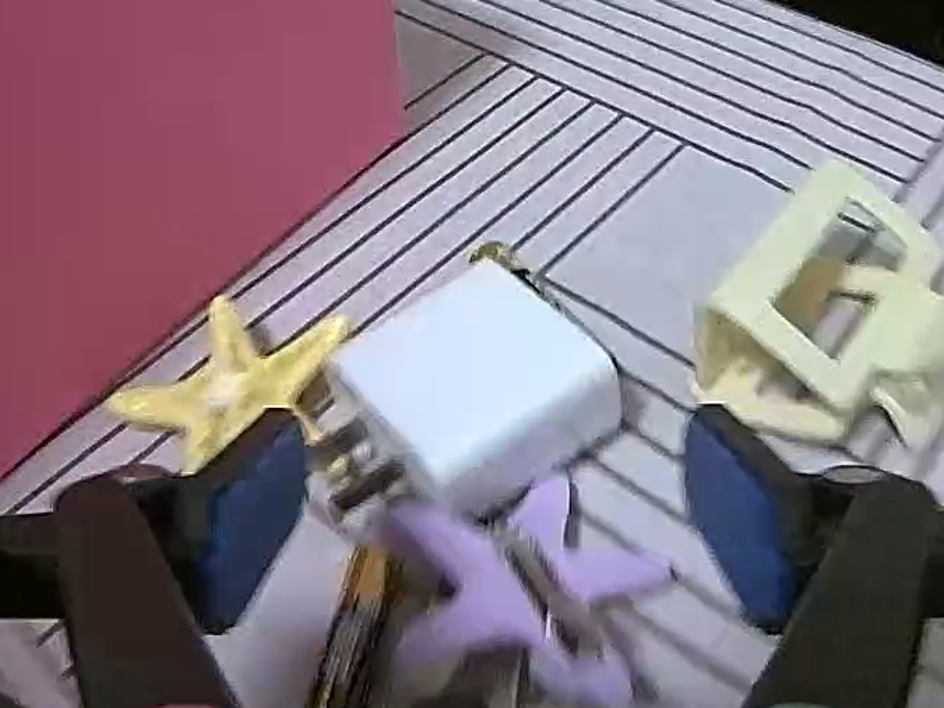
If the yellow starfish clip at (233,380)'s image x-coordinate (increasing rightward) were mistakenly reported using the blurred purple star-shaped clip at (506,592)'s, would the value be too large or too small?
Too large

To stop the blurred purple star-shaped clip at (506,592) from being pushed sideways into the yellow starfish clip at (233,380), which side of the blurred purple star-shaped clip at (506,592) should a stopper go on, right or left, as the camera sees it?
Left

